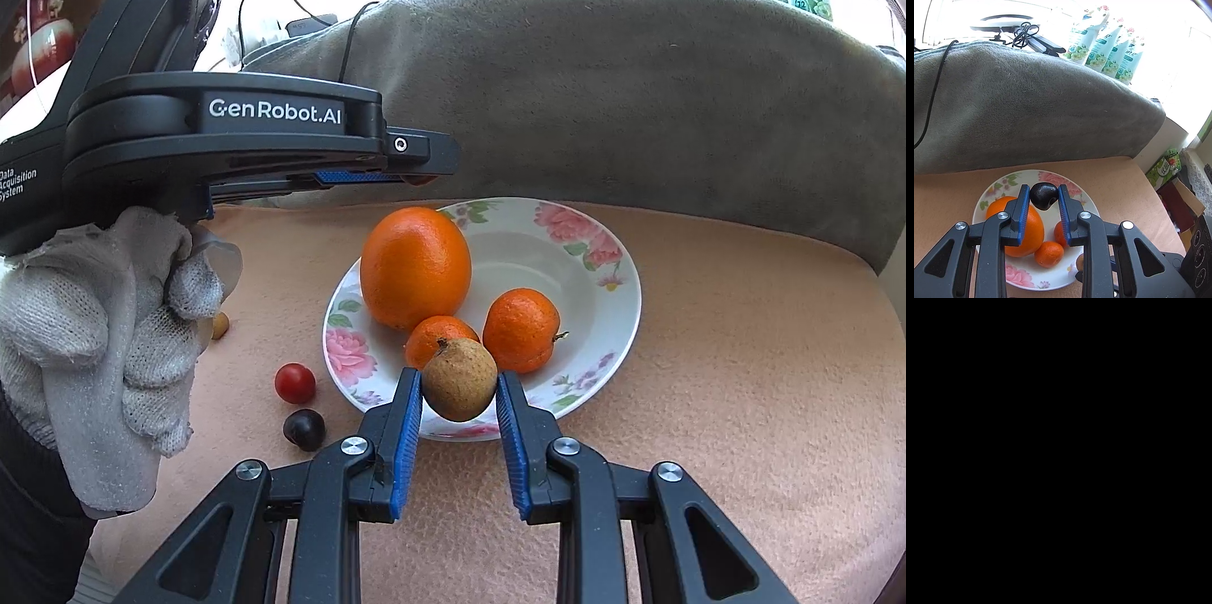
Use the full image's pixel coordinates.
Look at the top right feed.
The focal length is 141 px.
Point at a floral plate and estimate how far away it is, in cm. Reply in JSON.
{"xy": [992, 195], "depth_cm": 17.9}
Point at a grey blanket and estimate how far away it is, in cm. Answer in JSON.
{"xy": [1012, 103], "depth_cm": 14.3}
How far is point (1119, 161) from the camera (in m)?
0.35
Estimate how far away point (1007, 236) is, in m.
0.06
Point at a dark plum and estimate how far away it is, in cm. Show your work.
Pixel: (1043, 195)
Edge pixels: (1033, 205), (1053, 184)
Size in the image = √((1053 − 1033)² + (205 − 184)²) = 29 px
Actual size ≈ 2.4 cm
Depth = focal length × actual size / size in the image = 141 × 2.4 / 29 = 11.7 cm
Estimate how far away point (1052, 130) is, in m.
0.20
